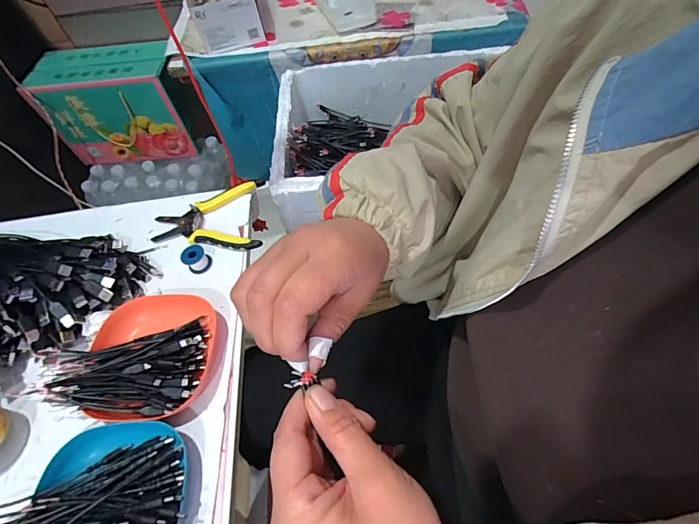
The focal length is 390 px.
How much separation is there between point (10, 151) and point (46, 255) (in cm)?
50.3

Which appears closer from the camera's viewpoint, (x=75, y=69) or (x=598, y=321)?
(x=598, y=321)

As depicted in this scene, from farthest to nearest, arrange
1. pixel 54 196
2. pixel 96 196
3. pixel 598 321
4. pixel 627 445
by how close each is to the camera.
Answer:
1. pixel 96 196
2. pixel 54 196
3. pixel 598 321
4. pixel 627 445

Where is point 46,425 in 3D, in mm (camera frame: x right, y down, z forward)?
(-325, 175, 444)

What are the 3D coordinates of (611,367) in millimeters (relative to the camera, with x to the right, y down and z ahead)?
(132, 53, 195)

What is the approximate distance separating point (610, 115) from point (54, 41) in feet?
4.01

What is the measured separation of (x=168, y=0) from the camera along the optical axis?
0.90 metres

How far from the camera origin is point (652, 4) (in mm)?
179

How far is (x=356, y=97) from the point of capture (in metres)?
0.83

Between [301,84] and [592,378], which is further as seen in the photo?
[301,84]

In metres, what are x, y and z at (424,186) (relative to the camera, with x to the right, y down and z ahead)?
(0.057, -0.058, 0.294)

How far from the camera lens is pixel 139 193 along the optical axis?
1.06 metres

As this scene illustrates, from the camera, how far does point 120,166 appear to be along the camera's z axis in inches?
42.94

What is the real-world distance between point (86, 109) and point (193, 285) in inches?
27.94

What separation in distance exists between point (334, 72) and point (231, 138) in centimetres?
28.5

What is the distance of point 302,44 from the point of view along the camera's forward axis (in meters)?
0.75

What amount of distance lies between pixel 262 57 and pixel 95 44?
518 millimetres

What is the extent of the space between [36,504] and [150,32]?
0.99 meters

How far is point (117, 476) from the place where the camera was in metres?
0.38

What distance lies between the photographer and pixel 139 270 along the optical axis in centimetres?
52.1

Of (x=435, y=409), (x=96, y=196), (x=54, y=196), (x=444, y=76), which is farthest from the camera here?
(x=96, y=196)

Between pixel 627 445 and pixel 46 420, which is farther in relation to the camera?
pixel 46 420

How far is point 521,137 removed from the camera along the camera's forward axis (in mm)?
270
